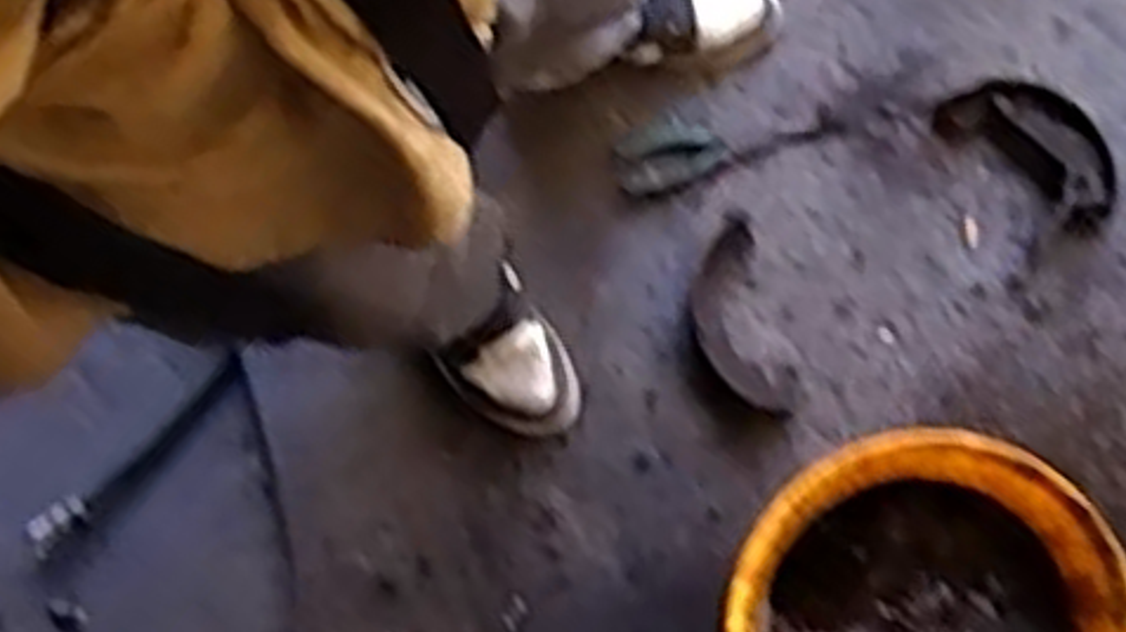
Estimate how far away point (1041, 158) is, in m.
1.389
